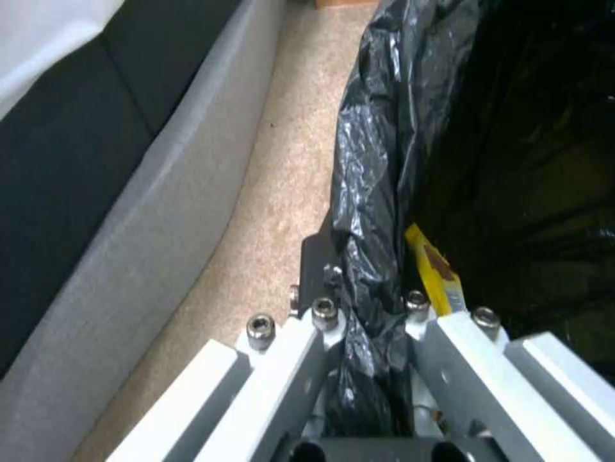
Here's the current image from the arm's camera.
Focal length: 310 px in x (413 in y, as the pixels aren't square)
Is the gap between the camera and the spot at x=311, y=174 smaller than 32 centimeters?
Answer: Nope.
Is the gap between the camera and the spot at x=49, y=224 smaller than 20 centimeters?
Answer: Nope.
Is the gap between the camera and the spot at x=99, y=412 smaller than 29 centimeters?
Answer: Nope.
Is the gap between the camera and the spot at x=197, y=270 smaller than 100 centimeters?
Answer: Yep.
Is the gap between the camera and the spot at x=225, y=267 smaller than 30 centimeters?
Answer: Nope.
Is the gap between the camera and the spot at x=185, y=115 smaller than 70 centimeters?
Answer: Yep.
